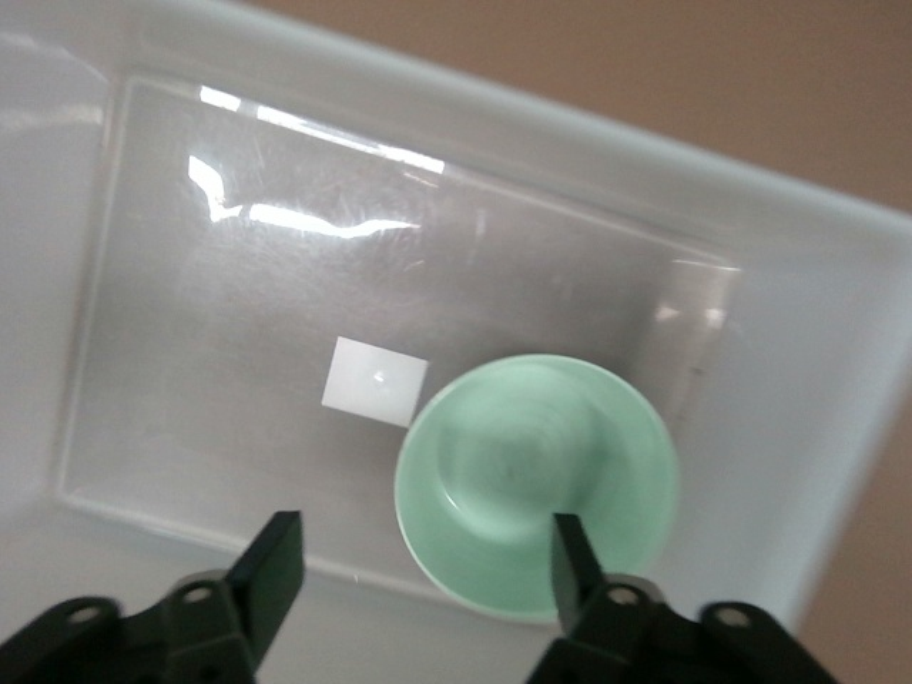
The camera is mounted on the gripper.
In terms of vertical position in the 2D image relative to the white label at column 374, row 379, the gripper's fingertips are further down.
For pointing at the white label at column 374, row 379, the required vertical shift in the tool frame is up.
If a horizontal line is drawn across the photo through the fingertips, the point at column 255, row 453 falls above it.
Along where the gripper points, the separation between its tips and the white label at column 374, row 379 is 11 centimetres.
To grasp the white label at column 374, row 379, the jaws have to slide left.
